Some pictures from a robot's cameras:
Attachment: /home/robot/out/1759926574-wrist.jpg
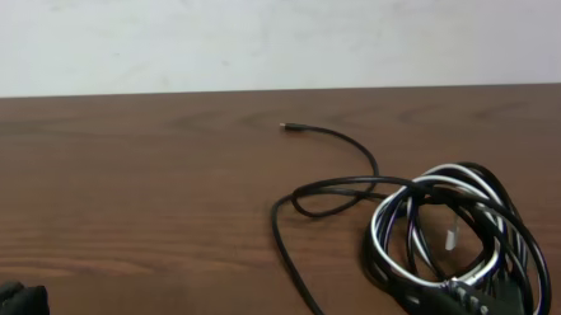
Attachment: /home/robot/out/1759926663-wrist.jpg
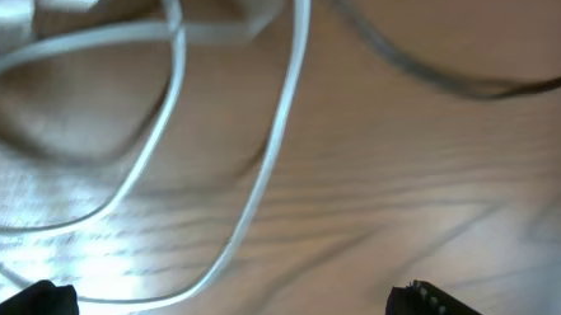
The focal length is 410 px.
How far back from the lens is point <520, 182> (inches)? 11.7 inches
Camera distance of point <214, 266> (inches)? 7.5 inches
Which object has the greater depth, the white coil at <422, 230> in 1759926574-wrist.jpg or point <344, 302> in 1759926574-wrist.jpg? The white coil at <422, 230> in 1759926574-wrist.jpg
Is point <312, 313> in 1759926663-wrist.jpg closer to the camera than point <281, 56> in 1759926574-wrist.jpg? Yes
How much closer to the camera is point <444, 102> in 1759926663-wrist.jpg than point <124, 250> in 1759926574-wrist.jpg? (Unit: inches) 3.6 inches
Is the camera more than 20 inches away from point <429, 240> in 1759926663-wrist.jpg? No
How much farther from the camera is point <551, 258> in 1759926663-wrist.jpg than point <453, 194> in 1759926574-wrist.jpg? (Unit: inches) 2.1 inches
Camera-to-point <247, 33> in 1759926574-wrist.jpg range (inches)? 21.9 inches
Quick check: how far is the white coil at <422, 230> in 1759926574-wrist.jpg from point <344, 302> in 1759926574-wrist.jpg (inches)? 4.4 inches
